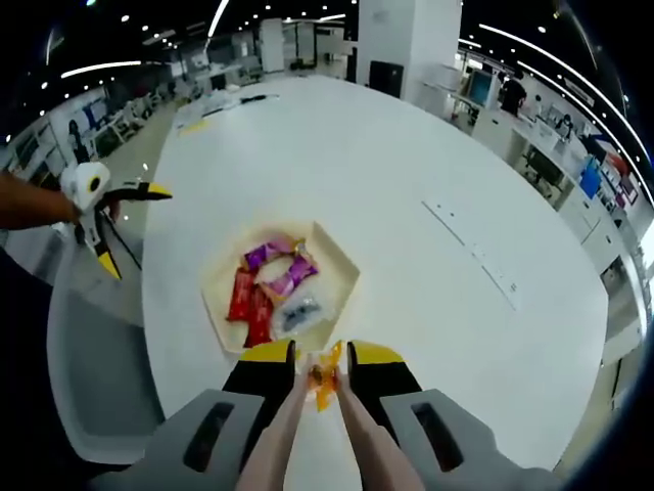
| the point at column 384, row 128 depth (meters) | 0.654 |
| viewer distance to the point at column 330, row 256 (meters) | 0.318 |
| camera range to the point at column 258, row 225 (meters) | 0.340 |
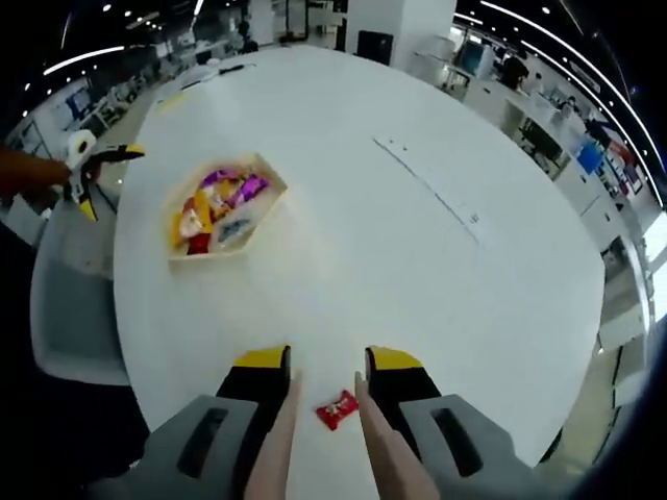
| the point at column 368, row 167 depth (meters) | 0.375 |
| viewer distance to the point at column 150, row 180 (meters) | 0.360 |
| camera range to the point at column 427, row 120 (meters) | 0.503 |
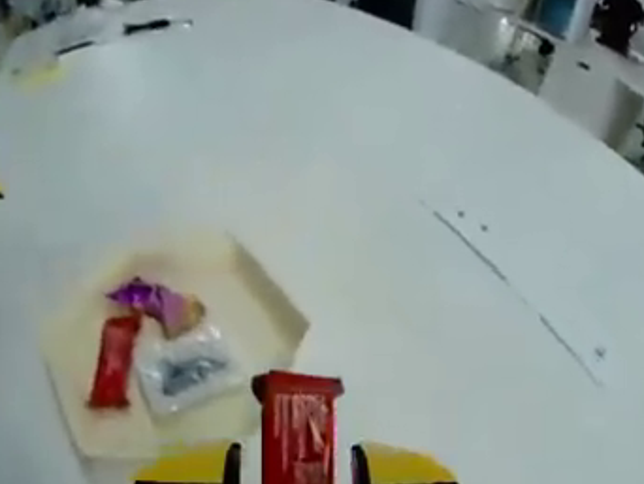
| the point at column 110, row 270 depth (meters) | 0.328 |
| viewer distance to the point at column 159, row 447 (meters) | 0.243 |
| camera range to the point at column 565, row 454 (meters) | 0.265 |
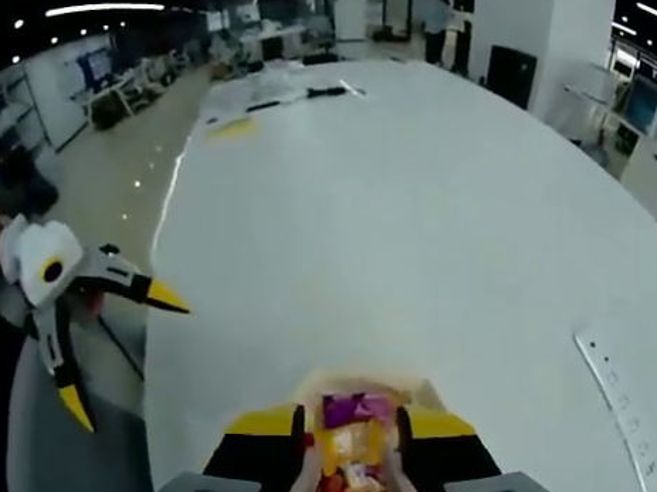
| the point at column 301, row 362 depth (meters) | 0.329 |
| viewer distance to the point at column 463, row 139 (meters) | 0.697 |
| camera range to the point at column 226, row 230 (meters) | 0.505 |
